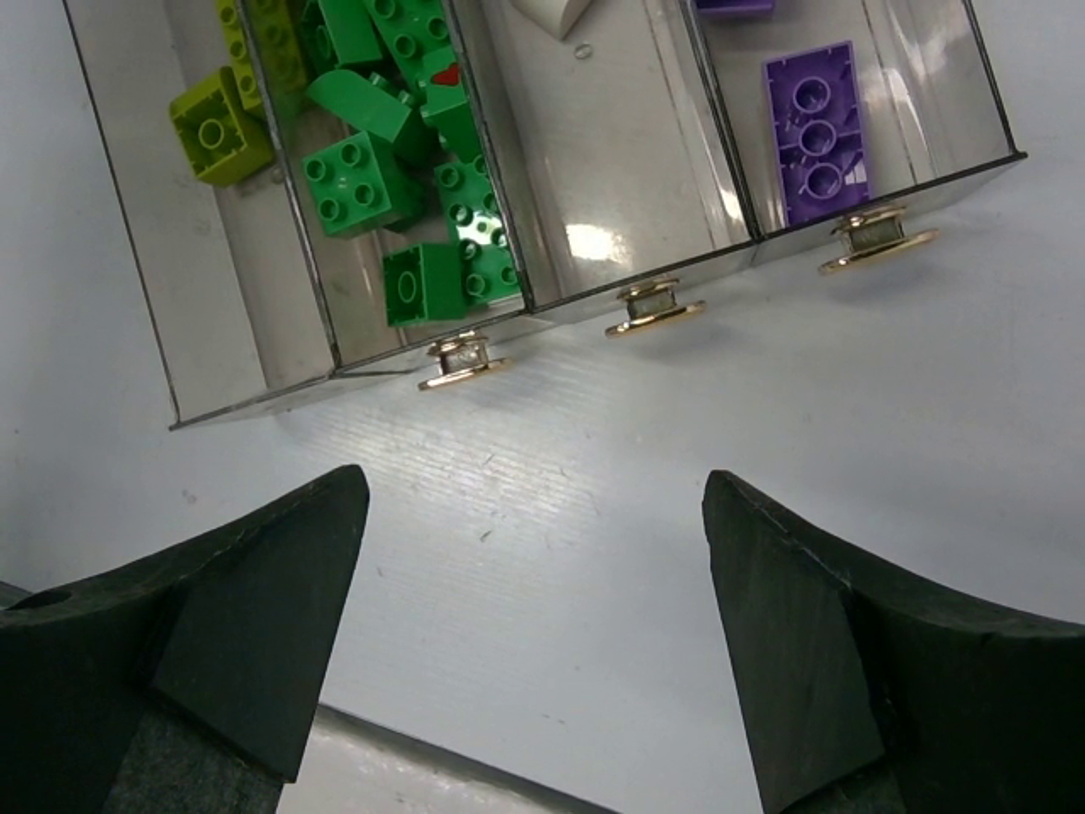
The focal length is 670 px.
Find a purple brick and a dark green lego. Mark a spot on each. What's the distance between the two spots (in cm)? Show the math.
Purple brick: pixel (811, 85), depth ≈ 24.6 cm
Dark green lego: pixel (360, 185), depth ≈ 25.4 cm
Offset across the image ≈ 17.4 cm
Depth offset = 25.4 - 24.6 = 0.8 cm
Total distance = √(offset across the image² + depth offset²) = √(17.4² + 0.8²) = 17.4 cm
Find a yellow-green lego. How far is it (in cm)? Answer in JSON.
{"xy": [228, 148], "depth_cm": 30.4}
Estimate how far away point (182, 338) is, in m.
0.287
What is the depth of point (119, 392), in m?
0.354
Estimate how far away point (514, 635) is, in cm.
31.0
